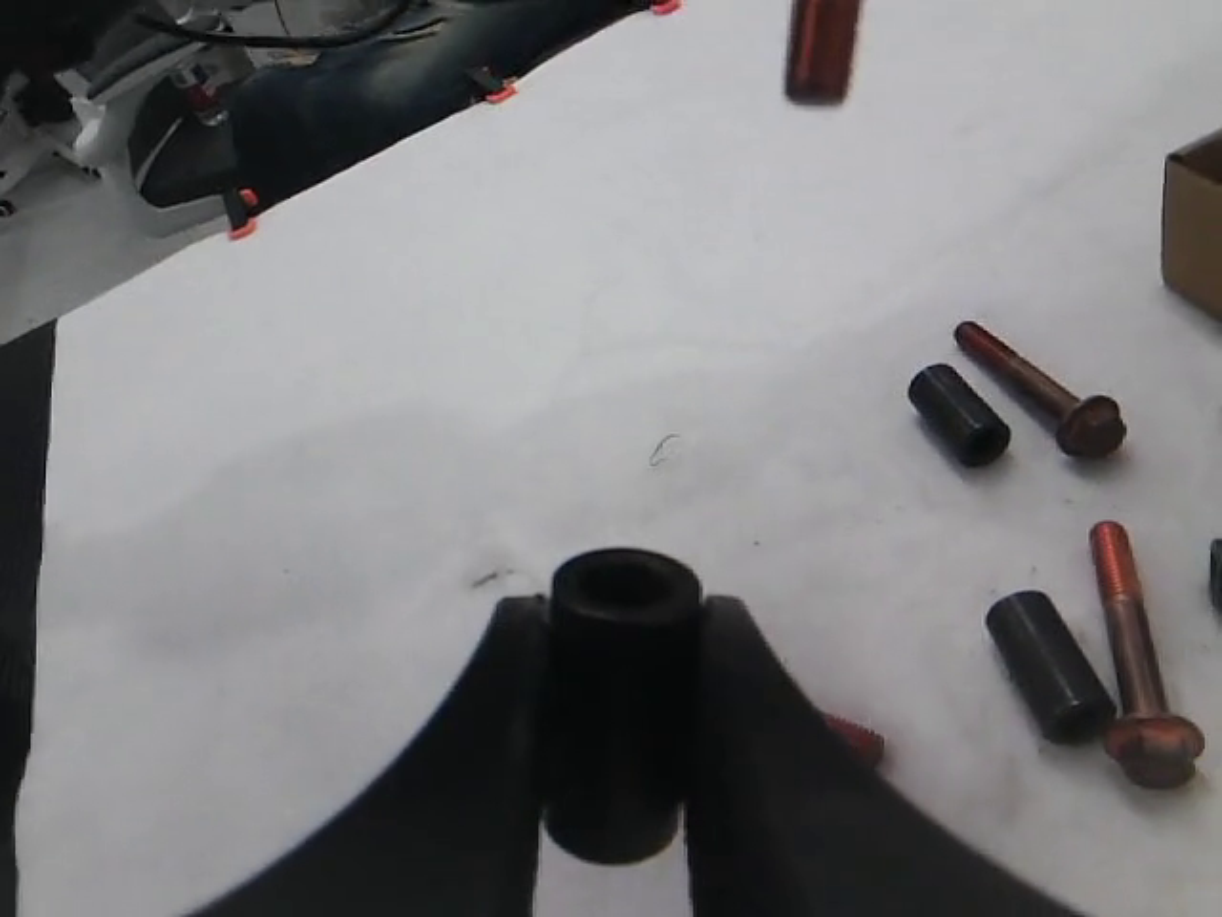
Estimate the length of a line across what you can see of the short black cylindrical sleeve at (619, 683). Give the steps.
Physical size: about 3.5 cm
Edges: (604, 864), (631, 548)
Apparent size = sqrt((631 - 604)^2 + (864 - 548)^2) = 317 px
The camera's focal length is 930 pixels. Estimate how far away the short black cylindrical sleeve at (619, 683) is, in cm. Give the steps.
Depth = focal length * physical size / apparent size = 930 * 3.5 / 317 = 10.3 cm
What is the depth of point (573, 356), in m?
0.404
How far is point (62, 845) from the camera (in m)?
0.300
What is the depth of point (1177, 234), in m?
0.311
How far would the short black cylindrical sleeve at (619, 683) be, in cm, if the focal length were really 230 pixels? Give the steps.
Depth = focal length * physical size / apparent size = 230 * 3.5 / 317 = 2.5 cm
